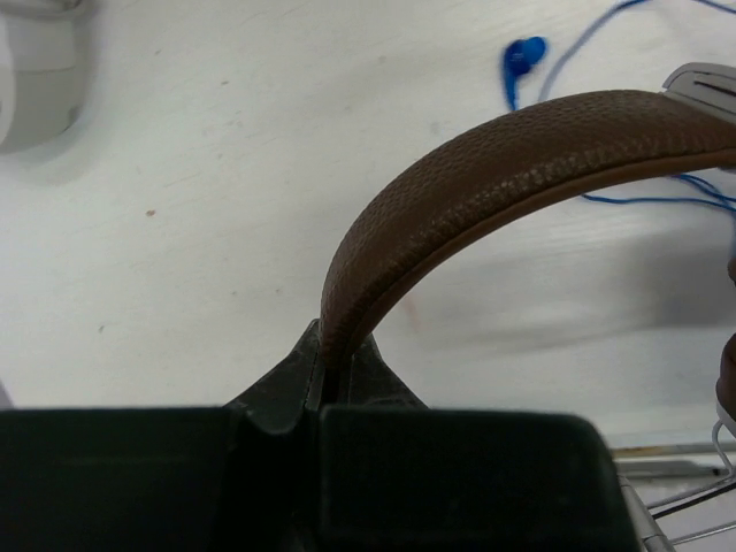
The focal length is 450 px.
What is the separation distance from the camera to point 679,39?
0.199 meters

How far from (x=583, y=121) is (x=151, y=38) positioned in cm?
27.3

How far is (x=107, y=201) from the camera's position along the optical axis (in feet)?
1.043

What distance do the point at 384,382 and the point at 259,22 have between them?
23.2cm

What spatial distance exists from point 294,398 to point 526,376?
0.225 m

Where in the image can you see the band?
(493,161)

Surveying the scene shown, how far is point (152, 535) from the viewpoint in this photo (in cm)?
3.0

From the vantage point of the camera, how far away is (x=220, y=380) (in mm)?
347

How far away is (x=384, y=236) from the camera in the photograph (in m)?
0.091

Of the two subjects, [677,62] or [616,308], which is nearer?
[677,62]

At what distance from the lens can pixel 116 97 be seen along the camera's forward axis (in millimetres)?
287

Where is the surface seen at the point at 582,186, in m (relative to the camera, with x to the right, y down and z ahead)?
(0.039, -0.016, 0.078)

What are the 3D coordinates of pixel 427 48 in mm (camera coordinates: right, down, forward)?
(35, -118, 228)

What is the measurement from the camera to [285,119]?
0.262 m

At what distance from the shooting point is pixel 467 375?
0.286 m

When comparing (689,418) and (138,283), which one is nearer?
(689,418)

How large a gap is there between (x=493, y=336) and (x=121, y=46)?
0.288 m

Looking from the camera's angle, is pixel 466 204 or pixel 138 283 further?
pixel 138 283
